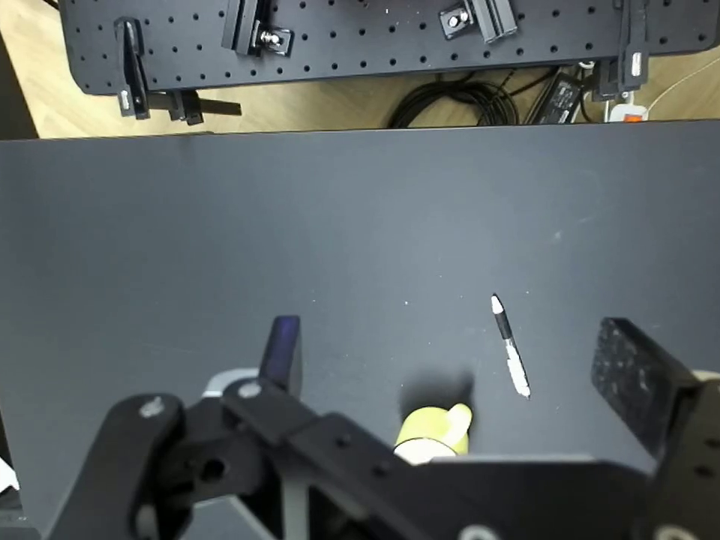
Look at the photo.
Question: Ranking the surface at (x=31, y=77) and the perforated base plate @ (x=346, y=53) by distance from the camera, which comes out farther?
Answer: surface at (x=31, y=77)

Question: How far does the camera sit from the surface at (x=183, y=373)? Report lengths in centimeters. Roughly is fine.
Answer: 79

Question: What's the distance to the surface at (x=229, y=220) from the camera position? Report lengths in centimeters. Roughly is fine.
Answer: 71

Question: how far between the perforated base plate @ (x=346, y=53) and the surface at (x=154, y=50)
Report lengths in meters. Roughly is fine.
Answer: 0.24

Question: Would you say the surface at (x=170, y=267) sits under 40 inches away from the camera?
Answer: yes

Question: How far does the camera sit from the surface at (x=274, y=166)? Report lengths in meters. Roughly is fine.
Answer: 0.67

